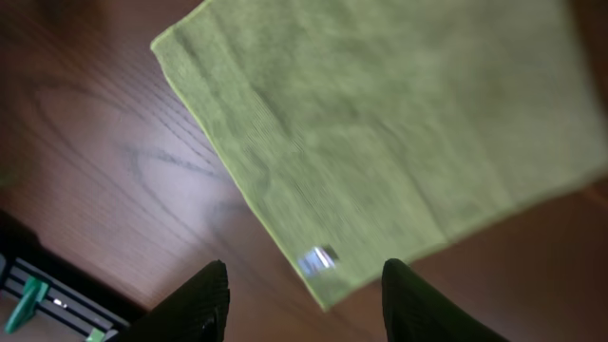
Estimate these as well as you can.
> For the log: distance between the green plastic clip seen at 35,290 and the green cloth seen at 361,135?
38.0 cm.
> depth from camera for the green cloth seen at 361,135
27.6 cm.
